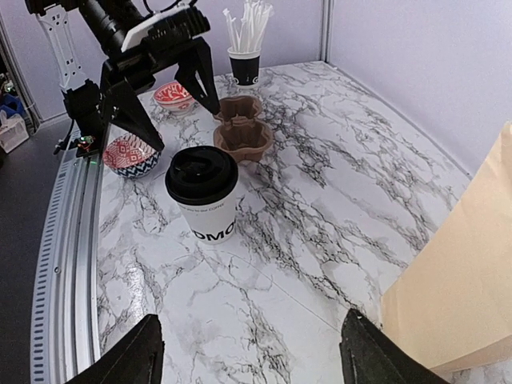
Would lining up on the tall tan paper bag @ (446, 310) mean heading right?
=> yes
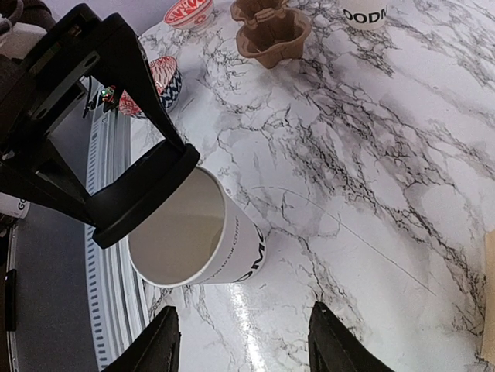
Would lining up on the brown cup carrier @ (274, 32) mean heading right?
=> yes
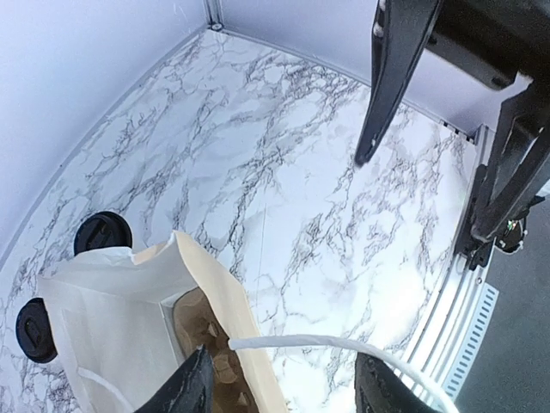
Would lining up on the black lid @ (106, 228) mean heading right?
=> no
